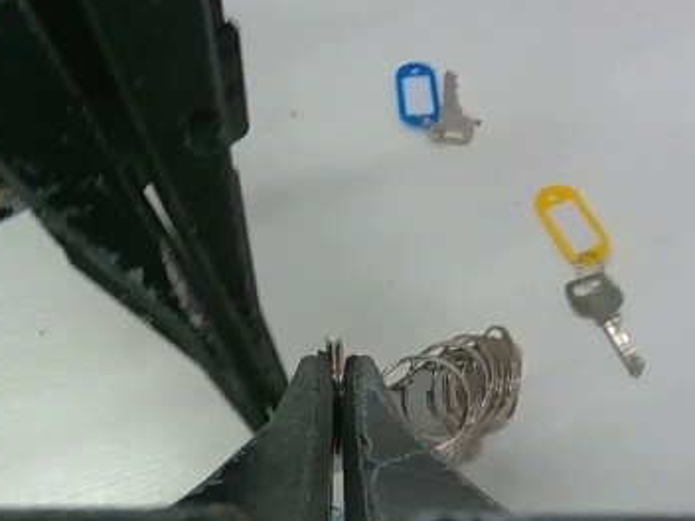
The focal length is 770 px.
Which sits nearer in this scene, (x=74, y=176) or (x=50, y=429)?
(x=74, y=176)

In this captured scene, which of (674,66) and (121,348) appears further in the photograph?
(674,66)

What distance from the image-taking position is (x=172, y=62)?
0.136 m

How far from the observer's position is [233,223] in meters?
0.158

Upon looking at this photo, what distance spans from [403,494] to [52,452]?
0.271m

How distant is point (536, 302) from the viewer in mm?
352

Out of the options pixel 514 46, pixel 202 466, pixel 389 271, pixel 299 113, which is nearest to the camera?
pixel 202 466

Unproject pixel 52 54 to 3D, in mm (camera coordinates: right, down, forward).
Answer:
(-48, -33, 126)

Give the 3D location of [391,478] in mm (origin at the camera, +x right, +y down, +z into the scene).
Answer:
(5, 25, 86)

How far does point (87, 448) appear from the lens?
1.036ft

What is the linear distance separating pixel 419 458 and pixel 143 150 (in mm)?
85

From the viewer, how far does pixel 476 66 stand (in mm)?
434

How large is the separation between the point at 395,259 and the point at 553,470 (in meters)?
0.119

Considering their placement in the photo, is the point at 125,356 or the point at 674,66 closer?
the point at 125,356

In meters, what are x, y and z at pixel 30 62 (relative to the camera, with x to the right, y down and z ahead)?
(-0.051, -0.032, 0.124)

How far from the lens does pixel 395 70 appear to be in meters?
0.432

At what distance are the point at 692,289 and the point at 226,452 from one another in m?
0.224

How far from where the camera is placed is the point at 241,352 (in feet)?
0.552

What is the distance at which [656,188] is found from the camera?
388mm

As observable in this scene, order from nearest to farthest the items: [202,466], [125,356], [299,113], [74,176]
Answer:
1. [74,176]
2. [202,466]
3. [125,356]
4. [299,113]

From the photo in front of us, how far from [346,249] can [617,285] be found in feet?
0.416

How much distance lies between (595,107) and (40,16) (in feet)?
1.129

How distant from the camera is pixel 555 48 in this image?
1.450 ft
